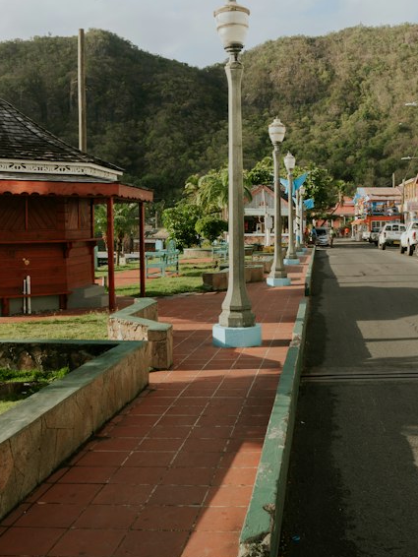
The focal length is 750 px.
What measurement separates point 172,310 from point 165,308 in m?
0.39

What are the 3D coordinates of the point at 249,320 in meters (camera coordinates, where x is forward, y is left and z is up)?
(9.81, -0.54, -0.54)

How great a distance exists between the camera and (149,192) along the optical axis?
51.9 feet

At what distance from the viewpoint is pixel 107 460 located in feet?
18.0

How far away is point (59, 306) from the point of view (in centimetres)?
1438

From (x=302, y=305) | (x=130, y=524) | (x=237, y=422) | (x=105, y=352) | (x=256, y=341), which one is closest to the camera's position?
(x=130, y=524)

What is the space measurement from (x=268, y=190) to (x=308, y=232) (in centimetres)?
1624

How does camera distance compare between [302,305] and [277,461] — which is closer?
[277,461]

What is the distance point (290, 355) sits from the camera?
25.8ft

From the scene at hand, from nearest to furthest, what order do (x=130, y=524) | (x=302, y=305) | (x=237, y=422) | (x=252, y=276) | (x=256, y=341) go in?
(x=130, y=524) < (x=237, y=422) < (x=256, y=341) < (x=302, y=305) < (x=252, y=276)

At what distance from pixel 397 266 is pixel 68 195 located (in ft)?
65.2

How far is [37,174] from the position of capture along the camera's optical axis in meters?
13.7

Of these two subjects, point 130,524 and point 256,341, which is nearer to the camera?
point 130,524

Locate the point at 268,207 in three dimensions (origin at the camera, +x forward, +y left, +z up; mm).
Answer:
(48863, -3969, 4682)

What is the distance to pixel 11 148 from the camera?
47.4 feet

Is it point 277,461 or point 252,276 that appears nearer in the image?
point 277,461

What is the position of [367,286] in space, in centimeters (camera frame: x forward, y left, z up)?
(2098, -449, -23)

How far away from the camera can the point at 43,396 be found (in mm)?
5497

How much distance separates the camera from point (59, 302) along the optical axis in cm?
1436

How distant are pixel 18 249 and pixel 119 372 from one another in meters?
7.59

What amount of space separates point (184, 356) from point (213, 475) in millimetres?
4213

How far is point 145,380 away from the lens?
7601 mm

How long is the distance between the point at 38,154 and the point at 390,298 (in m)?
8.70
